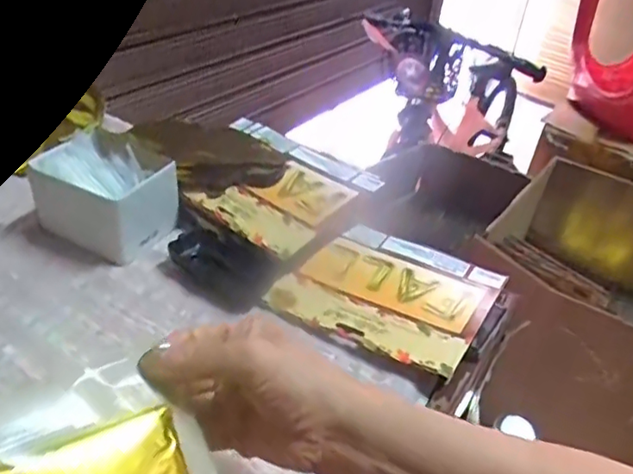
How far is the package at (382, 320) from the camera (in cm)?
55.7
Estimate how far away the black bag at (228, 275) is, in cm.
57.1
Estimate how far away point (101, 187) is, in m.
0.567
